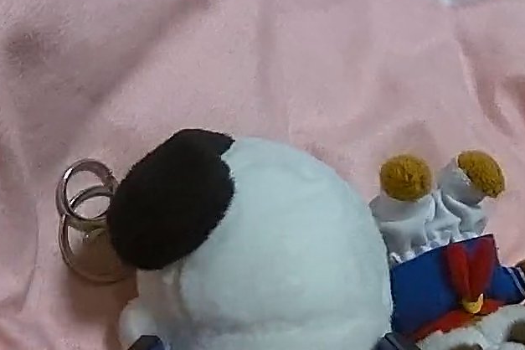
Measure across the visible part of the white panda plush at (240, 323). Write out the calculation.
True size ≈ 6.8 cm
Edges: (122, 337), (392, 307)
Size in the image = √((392 − 122)² + (337 − 307)²) = 272 px
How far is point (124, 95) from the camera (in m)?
0.189
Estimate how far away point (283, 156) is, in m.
0.153
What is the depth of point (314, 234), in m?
0.143
